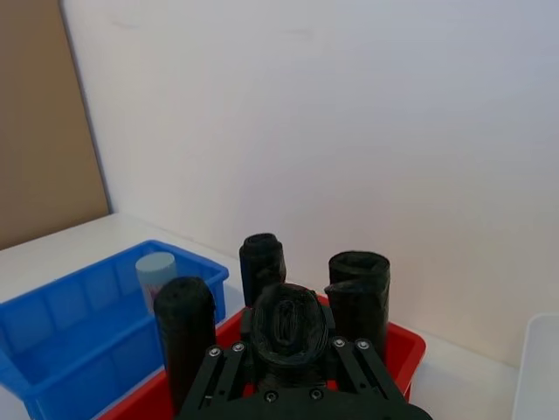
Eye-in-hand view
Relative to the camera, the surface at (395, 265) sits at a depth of 42 cm.
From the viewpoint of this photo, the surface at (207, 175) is 59 cm away.
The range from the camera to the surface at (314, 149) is 44 cm.
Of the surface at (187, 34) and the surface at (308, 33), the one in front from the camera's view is the surface at (308, 33).
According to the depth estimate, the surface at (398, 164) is 38 cm from the camera.
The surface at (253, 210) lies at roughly 55 cm from the camera.
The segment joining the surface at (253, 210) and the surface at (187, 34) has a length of 28 cm.
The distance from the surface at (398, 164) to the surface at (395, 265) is 13 cm.
